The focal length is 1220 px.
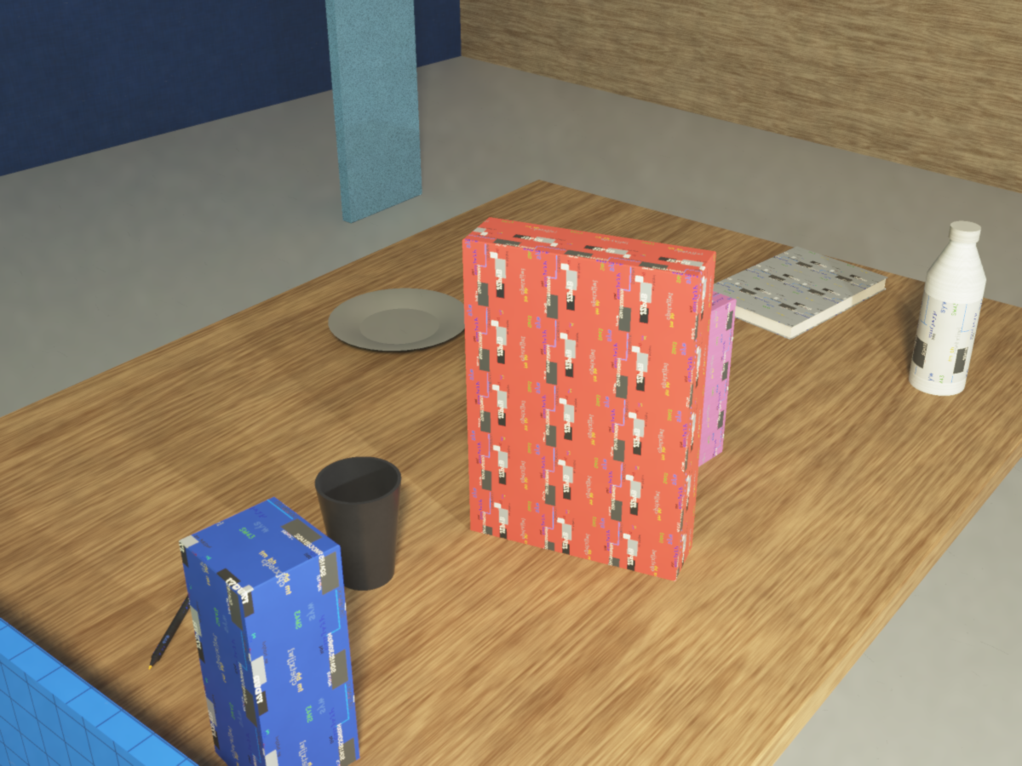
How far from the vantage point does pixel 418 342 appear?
55.84 inches

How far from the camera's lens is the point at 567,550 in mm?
1078

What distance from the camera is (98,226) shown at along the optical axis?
3.594m

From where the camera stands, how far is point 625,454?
3.300ft

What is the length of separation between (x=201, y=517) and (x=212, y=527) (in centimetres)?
35.0

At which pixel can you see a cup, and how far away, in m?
(362, 521), 0.993 m

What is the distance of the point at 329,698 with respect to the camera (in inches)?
32.55

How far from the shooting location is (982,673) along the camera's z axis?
1.921m

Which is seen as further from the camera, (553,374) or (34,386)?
(34,386)

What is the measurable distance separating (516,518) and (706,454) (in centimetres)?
22.9

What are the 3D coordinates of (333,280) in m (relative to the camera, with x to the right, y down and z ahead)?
(-0.234, -0.135, 1.598)

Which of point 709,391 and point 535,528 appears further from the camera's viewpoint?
point 709,391

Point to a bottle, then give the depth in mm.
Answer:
(949,314), 1278 mm

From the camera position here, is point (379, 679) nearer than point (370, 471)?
Yes

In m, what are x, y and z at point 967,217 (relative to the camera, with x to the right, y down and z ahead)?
(1.355, -0.492, 3.612)

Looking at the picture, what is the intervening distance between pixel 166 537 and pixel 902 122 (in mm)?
3430

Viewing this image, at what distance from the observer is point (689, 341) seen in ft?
3.063

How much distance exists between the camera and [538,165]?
4.043 m

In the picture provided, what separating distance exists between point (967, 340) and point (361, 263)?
0.782 meters
